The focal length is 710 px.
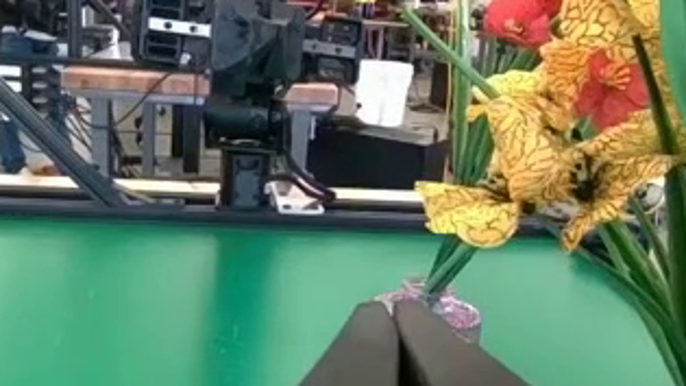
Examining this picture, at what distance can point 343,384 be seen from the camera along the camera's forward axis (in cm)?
7.6

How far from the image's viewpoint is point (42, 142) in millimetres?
744

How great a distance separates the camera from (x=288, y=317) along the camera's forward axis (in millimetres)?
561

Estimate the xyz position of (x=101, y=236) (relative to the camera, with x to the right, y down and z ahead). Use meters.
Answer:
(-0.242, 0.044, 0.697)

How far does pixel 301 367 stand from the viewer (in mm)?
486

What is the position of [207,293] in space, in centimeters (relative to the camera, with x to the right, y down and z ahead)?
(-11.4, 8.4, 58.8)

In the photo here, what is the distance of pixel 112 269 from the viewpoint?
620mm

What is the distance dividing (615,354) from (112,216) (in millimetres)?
511

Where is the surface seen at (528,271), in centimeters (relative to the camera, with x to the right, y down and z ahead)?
(18.5, 7.9, 71.6)

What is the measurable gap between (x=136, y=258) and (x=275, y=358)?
219mm

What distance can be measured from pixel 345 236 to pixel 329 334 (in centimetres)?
23.7

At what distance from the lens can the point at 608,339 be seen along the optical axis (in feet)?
1.900

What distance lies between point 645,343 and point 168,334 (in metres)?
0.378

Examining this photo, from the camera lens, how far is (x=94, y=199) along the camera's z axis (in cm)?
77.3

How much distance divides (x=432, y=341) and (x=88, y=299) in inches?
20.41

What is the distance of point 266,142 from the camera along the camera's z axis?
2.486ft

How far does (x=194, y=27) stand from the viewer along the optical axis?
0.573m
